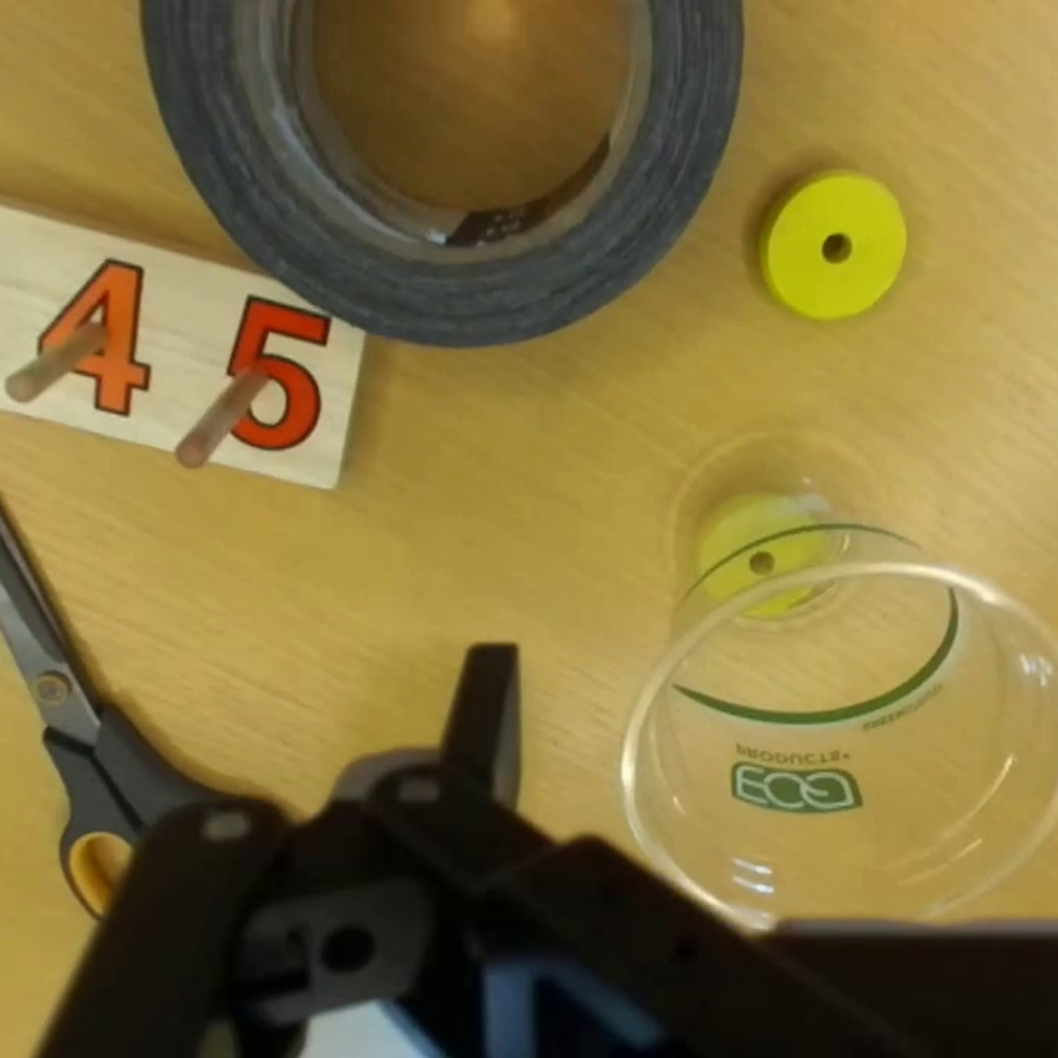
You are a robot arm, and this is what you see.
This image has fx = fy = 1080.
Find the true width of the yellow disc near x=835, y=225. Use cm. 3.6
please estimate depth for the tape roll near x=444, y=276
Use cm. 23.5
